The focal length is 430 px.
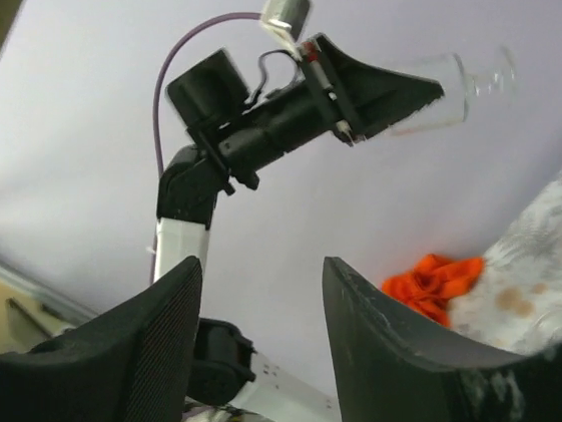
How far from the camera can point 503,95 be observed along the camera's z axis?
76.7 centimetres

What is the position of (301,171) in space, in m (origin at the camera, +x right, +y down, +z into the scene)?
(0.036, -0.072, 0.803)

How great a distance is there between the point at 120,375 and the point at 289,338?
89.7 centimetres

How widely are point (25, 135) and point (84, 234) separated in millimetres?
210

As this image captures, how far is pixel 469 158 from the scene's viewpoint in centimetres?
80.4

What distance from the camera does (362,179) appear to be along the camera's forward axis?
81.2 centimetres

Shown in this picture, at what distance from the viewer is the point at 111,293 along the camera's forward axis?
88.0 centimetres

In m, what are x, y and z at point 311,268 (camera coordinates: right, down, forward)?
(0.059, 0.114, 0.871)

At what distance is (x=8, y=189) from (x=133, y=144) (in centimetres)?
26.3

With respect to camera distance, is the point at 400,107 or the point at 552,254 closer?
the point at 400,107

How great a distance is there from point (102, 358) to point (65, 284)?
36.16 inches

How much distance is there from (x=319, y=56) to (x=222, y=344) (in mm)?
357

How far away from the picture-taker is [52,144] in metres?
0.77

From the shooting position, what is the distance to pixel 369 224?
842 millimetres

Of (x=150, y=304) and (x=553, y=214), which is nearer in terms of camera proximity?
(x=150, y=304)

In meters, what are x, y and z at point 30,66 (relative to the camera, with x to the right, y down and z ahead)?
(-0.435, -0.250, 0.728)

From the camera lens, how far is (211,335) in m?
0.55

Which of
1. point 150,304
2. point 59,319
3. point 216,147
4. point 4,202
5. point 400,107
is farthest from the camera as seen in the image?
point 59,319

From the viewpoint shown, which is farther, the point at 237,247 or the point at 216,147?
the point at 237,247

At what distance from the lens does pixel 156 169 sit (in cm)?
79.6

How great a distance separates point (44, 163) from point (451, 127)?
746mm

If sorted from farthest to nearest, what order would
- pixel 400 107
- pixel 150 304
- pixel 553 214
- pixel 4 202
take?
pixel 4 202
pixel 553 214
pixel 400 107
pixel 150 304

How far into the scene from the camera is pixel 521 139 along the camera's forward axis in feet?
2.60
